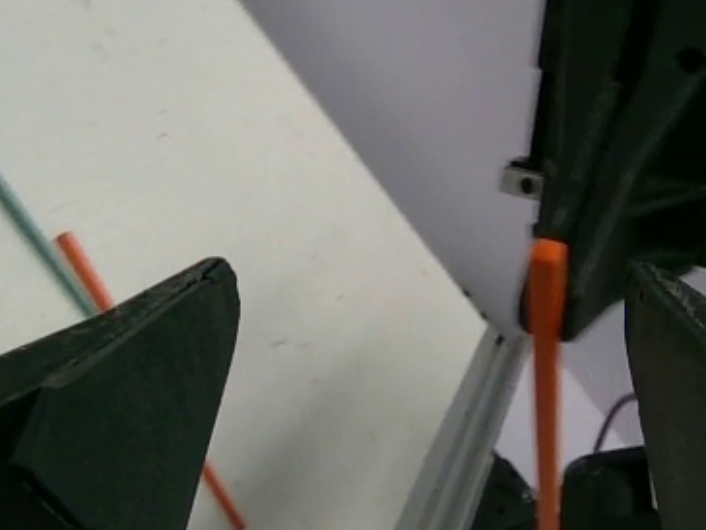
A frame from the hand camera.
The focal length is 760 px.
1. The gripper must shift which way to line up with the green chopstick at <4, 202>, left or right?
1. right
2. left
2. left
